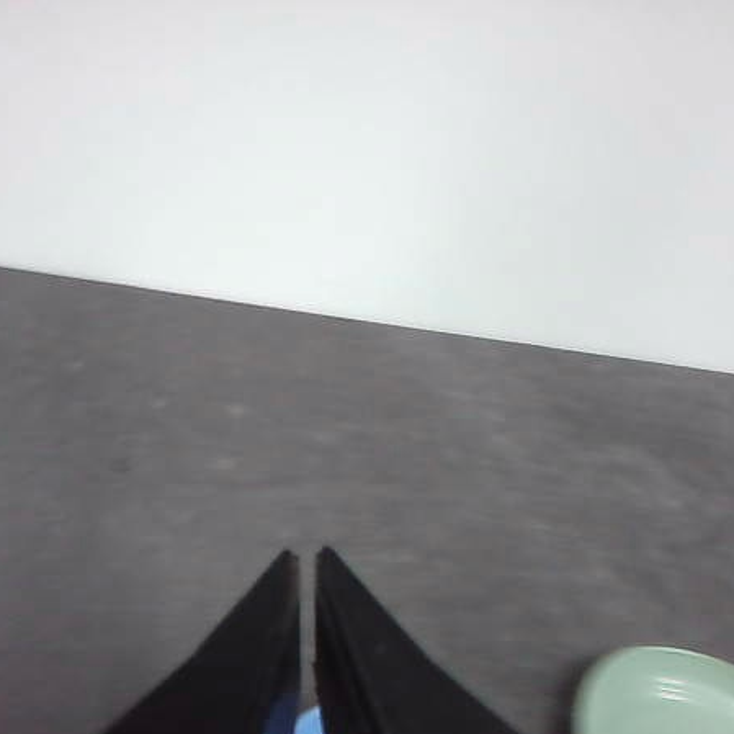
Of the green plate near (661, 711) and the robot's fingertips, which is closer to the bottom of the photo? The green plate near (661, 711) is closer to the bottom edge than the robot's fingertips.
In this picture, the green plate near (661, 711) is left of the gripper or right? Right, that's it.
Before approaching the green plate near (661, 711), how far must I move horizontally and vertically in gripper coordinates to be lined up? Move the gripper 22.0 centimeters to the right and 28.0 centimeters down.
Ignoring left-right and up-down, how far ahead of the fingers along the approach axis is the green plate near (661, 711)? Approximately 26.3 centimeters.
